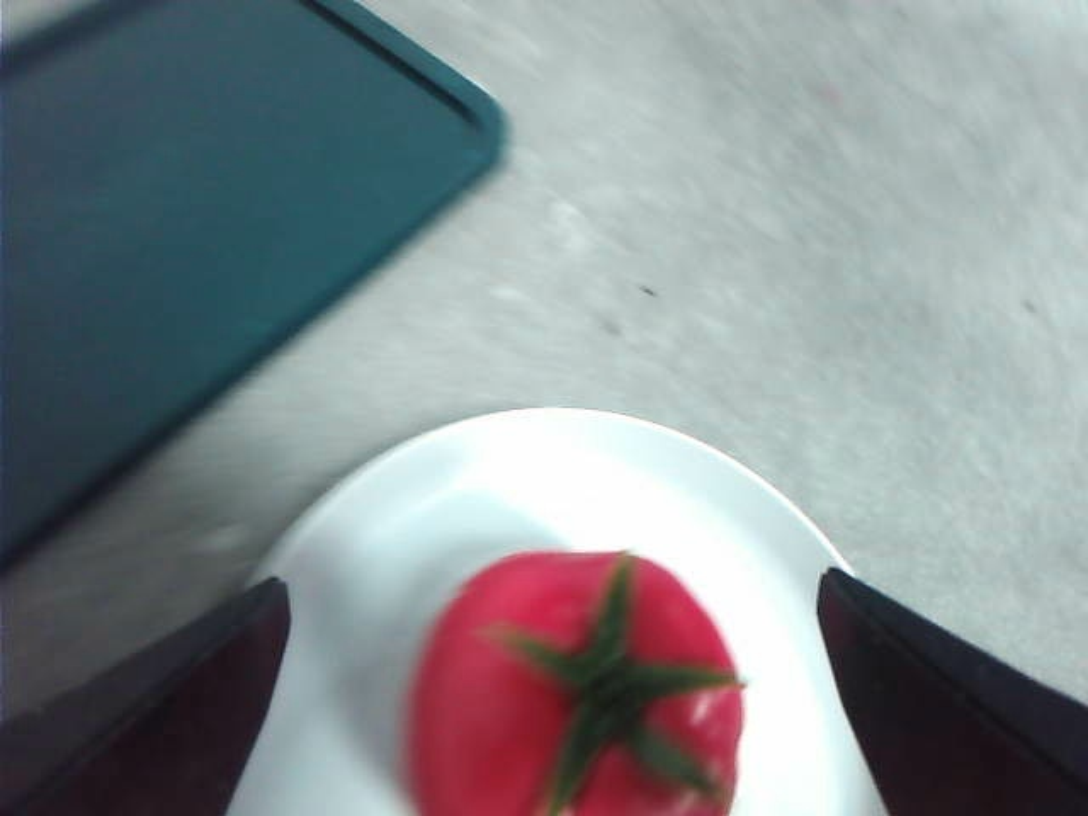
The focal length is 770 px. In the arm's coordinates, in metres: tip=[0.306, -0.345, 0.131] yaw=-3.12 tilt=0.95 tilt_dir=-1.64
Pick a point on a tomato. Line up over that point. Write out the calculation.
Tomato: pixel (580, 697)
Spot straight below the gripper: (539, 663)
Offset right in the picture ≈ 0.009 m
Offset up in the picture ≈ -0.006 m
Picture right, in the arm's axes = (cos(yaw), sin(yaw)) = (cos(-3.12), sin(-3.12)) = (-1.000, -0.022)
Picture up, in the arm's axes = (-sin(yaw), cos(yaw)) = (0.022, -1.000)
Move = offset right × picture right + offset up × picture up = 0.009 × (-1.000, -0.022) + (-0.006) × (0.022, -1.000) = (-0.009, 0.006) m
New position = tip + move = (0.306, -0.345) + (-0.009, 0.006) = (0.297, -0.339) m
Distance to move = √((-0.009)² + 0.006²) = 0.011 m
Lined up before the move (within 0.02 m)? 0.011 < 0.02, so yes
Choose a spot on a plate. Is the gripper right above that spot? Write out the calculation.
Plate: pixel (391, 526)
Spot straight below the gripper: (539, 663)
Offset right in the picture ≈ -0.038 m
Offset up in the picture ≈ 0.054 m
Picture right, in the arm's axes = (cos(yaw), sin(yaw)) = (cos(-3.12), sin(-3.12)) = (-1.000, -0.022)
Picture up, in the arm's axes = (-sin(yaw), cos(yaw)) = (0.022, -1.000)
Move = offset right × picture right + offset up × picture up = -0.038 × (-1.000, -0.022) + 0.054 × (0.022, -1.000) = (0.039, -0.053) m
New position = tip + move = (0.306, -0.345) + (0.039, -0.053) = (0.345, -0.398) m
Distance to move = √(0.039² + (-0.053)²) = 0.066 m
Lined up (within 0.02 m)? 0.066 ≥ 0.02, so no
